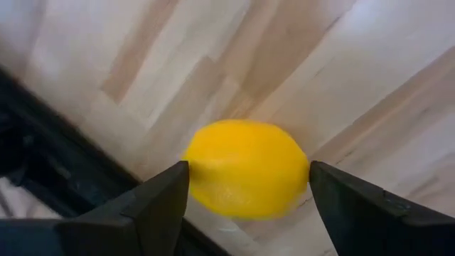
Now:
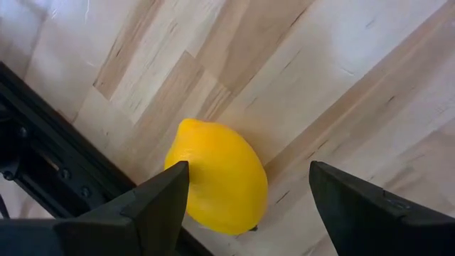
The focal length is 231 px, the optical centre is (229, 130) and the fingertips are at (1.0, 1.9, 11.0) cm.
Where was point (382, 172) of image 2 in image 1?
[409, 180]
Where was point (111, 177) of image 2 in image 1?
[122, 182]
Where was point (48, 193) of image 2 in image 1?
[57, 199]
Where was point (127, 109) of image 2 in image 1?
[141, 114]
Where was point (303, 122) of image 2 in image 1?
[332, 130]
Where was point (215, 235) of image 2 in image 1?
[234, 235]
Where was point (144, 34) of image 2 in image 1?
[157, 36]
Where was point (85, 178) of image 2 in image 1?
[95, 184]
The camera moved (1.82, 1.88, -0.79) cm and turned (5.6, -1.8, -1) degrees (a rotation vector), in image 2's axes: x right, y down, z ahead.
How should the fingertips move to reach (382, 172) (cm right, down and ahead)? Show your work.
Same point in image 1: (409, 180)
Lens distortion: small
Corrected for the turn = (409, 180) rotated by (-5.6, 1.8, 1) degrees = (425, 209)
Disparity in x = 425 - 382 = 43 px
Pixels from centre = 425 - 229 = 196 px
Depth = (focal length · move right - pixels from centre · move ahead) / disparity = (231 · 1.82 - 196 · (-0.79)) / 43 = (420.42 - (-154.84)) / 43 = 575.26 / 43 = 13.4 cm
Right of the camera = (x - centre x) · depth / focal length = (382 - 229) · 13.4 / 231 = 8.9 cm
Down from the camera = (y - centre y) · depth / focal length = (172 - 130) · 13.4 / 231 = 2.4 cm
From the fingertips = (right, down, depth) - fingertips = (8.9, 2.4, 13.4) - (1.0, 1.9, 11.0) = (7.9, 0.5, 2.4) cm
Is that point where the fingertips would close? no
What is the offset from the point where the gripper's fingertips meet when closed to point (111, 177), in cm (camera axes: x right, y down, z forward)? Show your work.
Same point in image 1: (122, 182)
Lens distortion: small
Corrected for the turn = (122, 182) rotated by (-5.6, 1.8, 1) degrees = (127, 204)
Disparity in y = 204 - 177 = 27 px
Pixels from centre = 204 - 130 = 74 px
Depth = (focal length · move down - pixels from centre · move ahead) / disparity = (231 · 1.88 - 74 · (-0.79)) / 27 = (434.28 - (-58.46)) / 27 = 492.74 / 27 = 18.2 cm
Right of the camera = (x - centre x) · depth / focal length = (111 - 229) · 18.2 / 231 = -9.3 cm
Down from the camera = (y - centre y) · depth / focal length = (177 - 130) · 18.2 / 231 = 3.7 cm
From the fingertips = (right, down, depth) - fingertips = (-9.3, 3.7, 18.2) - (1.0, 1.9, 11.0) = (-10.3, 1.8, 7.2) cm
Is that point where the fingertips would close? no
